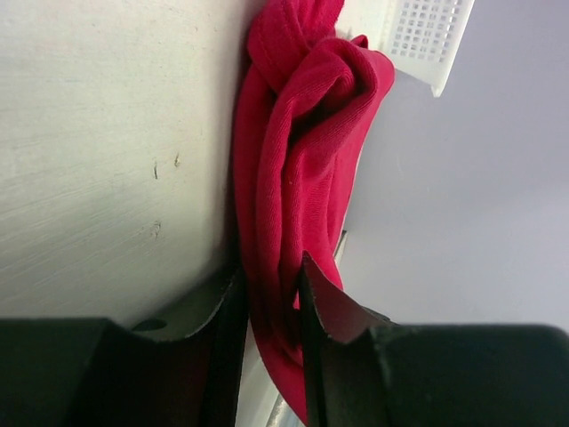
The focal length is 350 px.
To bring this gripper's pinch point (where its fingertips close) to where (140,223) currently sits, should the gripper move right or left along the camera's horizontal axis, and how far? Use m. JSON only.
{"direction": "left", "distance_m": 0.024}

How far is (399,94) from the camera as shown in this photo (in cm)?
75.7

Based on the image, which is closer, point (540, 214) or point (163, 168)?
point (163, 168)

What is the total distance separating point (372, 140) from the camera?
80.7 centimetres

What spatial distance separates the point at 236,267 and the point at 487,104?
77.5cm

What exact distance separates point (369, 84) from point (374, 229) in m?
0.810

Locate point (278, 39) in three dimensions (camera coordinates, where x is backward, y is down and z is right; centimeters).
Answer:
(-9.2, -4.7, -0.3)

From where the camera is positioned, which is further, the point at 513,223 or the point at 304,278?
the point at 513,223

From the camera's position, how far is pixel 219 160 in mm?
100

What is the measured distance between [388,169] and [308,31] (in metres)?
0.752

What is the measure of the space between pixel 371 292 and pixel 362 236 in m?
0.171

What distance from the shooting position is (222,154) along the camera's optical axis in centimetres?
10.0

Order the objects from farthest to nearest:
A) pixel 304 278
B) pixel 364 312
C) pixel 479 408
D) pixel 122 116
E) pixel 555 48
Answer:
pixel 555 48, pixel 304 278, pixel 364 312, pixel 122 116, pixel 479 408

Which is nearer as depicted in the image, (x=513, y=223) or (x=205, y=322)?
(x=205, y=322)

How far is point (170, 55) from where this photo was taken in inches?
2.67

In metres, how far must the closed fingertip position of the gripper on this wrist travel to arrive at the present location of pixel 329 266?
0.025

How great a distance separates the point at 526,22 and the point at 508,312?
645 millimetres

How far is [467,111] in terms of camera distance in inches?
28.79

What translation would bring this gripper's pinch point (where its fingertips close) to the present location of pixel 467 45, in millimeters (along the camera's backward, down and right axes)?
(-542, -368, 364)

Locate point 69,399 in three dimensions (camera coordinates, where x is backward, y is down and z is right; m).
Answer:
(-0.032, 0.017, -0.021)

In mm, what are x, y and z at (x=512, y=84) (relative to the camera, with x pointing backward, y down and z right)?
(-690, -266, 448)

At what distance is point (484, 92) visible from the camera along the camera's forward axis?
71.0cm

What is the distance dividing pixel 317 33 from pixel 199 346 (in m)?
0.100

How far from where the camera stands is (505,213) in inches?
30.62

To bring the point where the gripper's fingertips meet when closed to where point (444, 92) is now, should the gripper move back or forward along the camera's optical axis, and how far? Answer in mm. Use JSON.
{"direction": "forward", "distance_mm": 582}

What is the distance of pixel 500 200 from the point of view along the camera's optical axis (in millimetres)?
772

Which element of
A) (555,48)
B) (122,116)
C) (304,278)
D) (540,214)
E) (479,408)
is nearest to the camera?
(479,408)
